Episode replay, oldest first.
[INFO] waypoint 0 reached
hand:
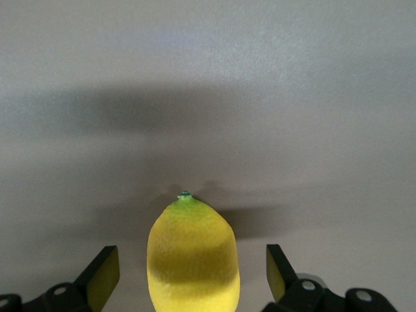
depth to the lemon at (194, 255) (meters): 0.142
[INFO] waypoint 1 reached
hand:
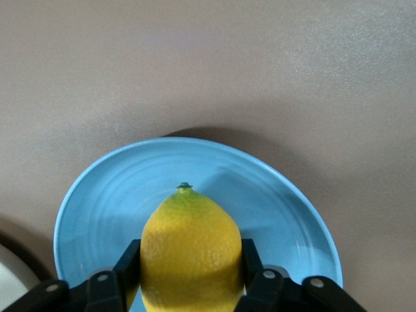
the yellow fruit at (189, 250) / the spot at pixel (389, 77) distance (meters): 0.148
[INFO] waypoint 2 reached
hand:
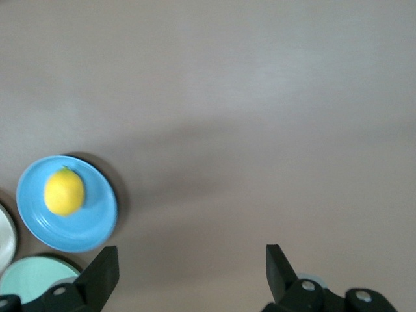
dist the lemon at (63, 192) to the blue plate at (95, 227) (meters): 0.109
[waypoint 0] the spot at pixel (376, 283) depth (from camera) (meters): 0.205
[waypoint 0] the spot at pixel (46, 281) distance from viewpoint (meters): 0.197
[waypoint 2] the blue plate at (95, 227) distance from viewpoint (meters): 0.503
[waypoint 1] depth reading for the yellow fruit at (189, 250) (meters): 0.124
